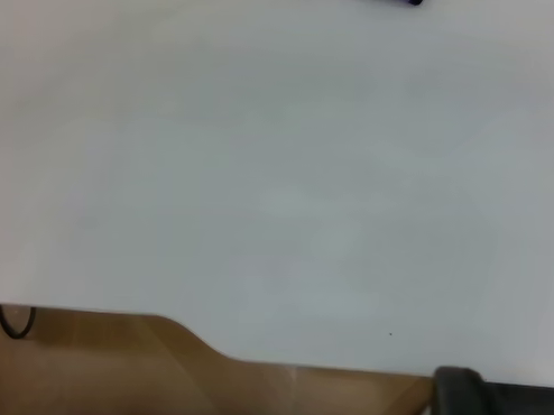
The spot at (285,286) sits 437 millimeters from the camera.
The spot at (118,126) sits 470 millimeters from the camera.
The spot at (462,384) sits 115 millimeters from the camera.
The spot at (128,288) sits 446 millimeters from the camera.
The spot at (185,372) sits 790 millimeters from the camera.
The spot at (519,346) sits 417 millimeters from the camera.
